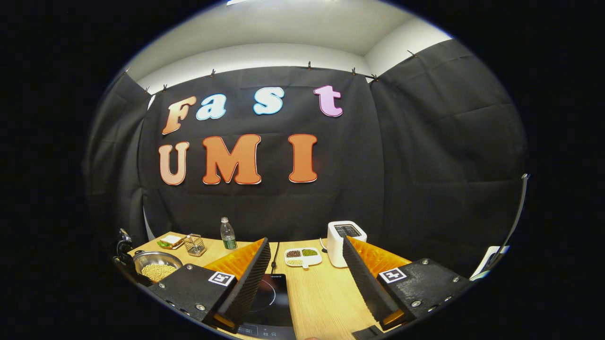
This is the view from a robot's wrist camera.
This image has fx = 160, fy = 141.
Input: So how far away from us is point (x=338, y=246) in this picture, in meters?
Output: around 0.475 metres
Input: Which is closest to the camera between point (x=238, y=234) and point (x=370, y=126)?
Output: point (x=238, y=234)
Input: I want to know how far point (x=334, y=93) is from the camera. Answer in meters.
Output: around 0.986 metres
